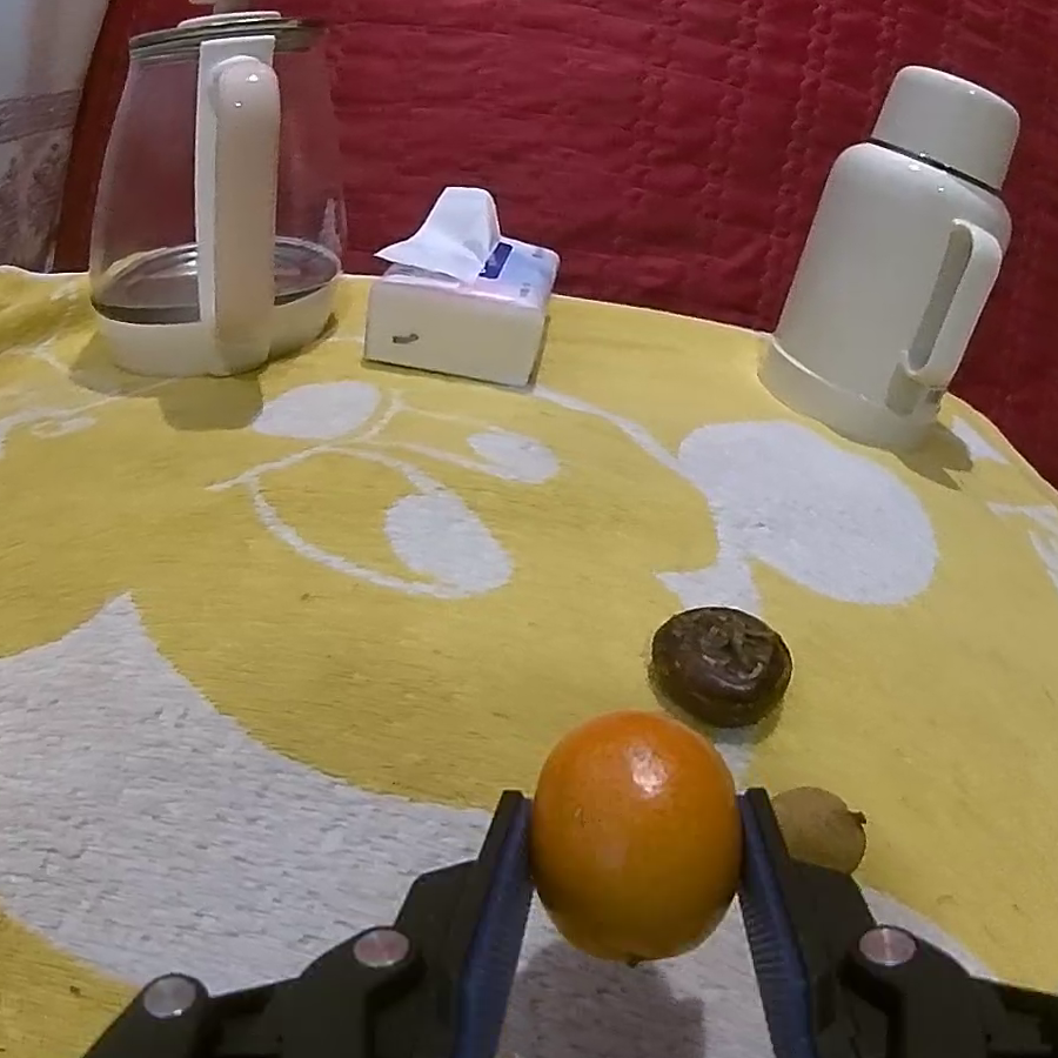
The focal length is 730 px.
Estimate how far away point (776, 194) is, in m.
0.80
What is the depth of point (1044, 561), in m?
0.36
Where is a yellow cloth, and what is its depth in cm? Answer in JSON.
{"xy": [89, 674], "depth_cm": 16.7}
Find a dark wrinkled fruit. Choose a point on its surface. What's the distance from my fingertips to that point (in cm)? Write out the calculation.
Where the fingertips would meet: at (632, 814), depth ≈ 13.1 cm
Dark wrinkled fruit: at (721, 664), depth ≈ 20.9 cm
Ahead = object depth − fingertip depth = 20.9 − 13.1 = 7.8 cm
Right of the fingertips ≈ 2.6 cm
Down from the fingertips ≈ -2.3 cm
Straight-line distance = √(ahead² + right² + down²) = √(7.8² + 2.6² + (-2.3)²) = 8.5 cm
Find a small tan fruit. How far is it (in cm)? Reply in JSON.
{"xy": [824, 827], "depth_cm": 16.8}
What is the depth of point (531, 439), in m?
0.31
